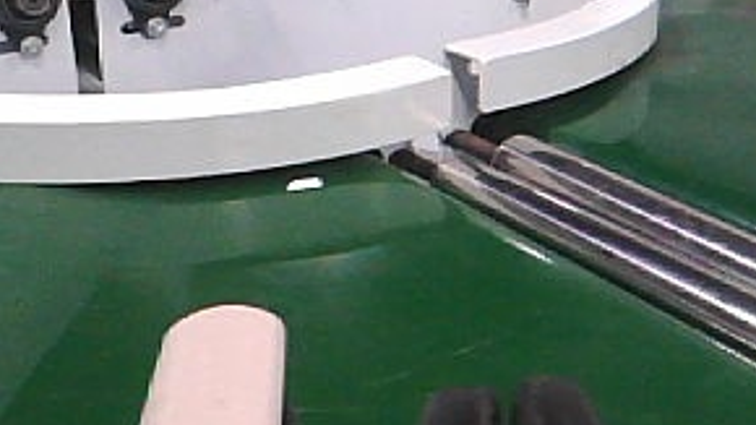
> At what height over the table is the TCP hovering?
The tips are 18.0 centimetres up.
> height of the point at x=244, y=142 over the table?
Its height is 2.2 centimetres.
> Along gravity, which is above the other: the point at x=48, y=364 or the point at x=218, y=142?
The point at x=218, y=142 is higher.
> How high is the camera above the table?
It's 25.2 centimetres up.
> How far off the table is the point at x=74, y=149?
It's 2.4 centimetres up.
